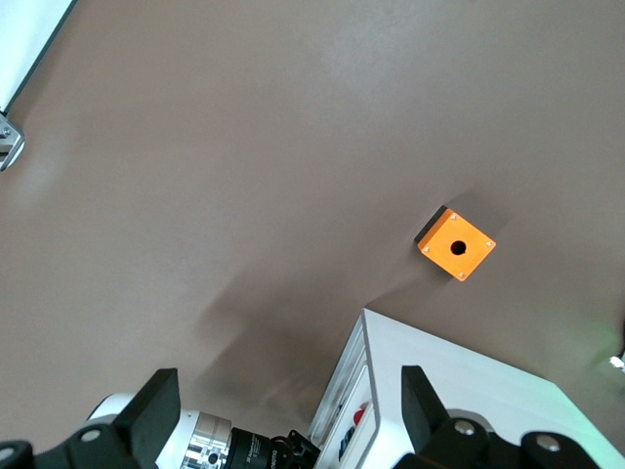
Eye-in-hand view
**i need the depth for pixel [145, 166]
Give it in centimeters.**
60 centimeters

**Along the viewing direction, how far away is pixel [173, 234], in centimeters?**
63 centimeters

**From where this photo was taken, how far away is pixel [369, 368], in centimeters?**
46 centimeters

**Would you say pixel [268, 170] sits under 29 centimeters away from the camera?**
Nope

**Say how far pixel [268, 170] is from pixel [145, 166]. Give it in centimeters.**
20 centimeters

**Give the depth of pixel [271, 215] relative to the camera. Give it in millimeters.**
604 millimeters

